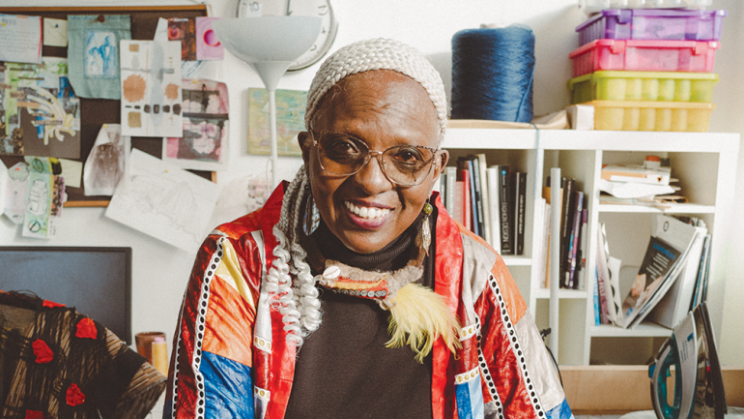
### So how far away from us is the yellow plastic bin at (643, 86) in this picture? No need to be exact.
1.3 m

### So how far away from us is the book on shelf at (659, 266) in this picture? No need to be exact.
1.4 m

### So how far away from us is the eyeglasses in this picture? No need to be exact.
0.7 m

### So how far away from us is the point at (180, 235) in this picture? No need to be exact.
1.6 m

### So how far away from us is the point at (41, 74) in this picture? No need to be exact.
1.5 m

### So how far away from us is the plastic storage bin at (653, 24) in this picture? No need to be exact.
1.3 m

### Give the depth of the point at (405, 79) relative to the camera. No need to be exact.
0.7 m

### What's the distance to the point at (386, 332) from the camera position? No need to be exact.
0.8 m

